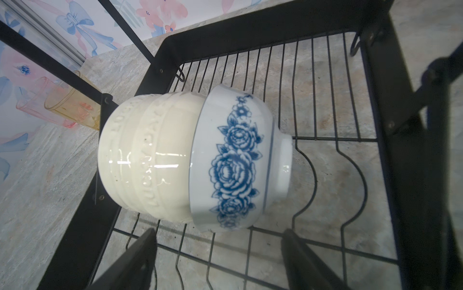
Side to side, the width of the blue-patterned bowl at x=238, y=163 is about 6.6 cm.
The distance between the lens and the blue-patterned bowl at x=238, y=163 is 9.1 cm.
